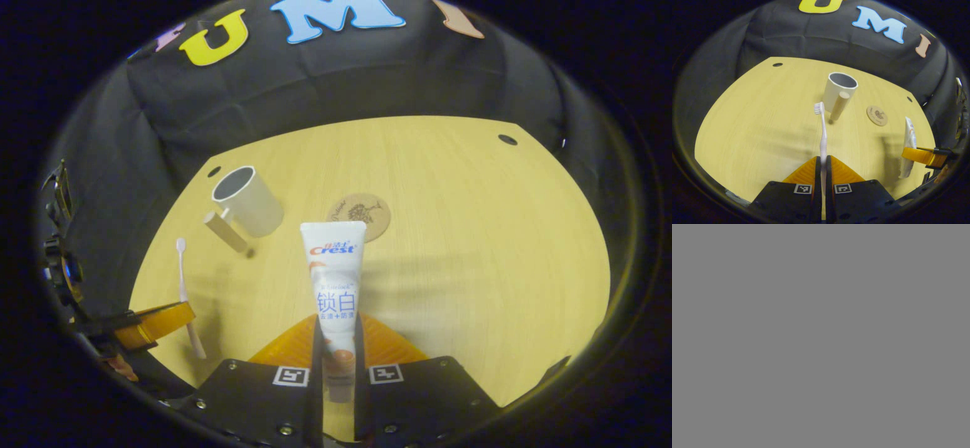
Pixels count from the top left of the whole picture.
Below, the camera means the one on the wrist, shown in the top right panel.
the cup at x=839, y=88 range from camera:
8.9 in
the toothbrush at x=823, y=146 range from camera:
5.3 in
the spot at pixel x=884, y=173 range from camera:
6.9 in
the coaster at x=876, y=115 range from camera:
12.2 in
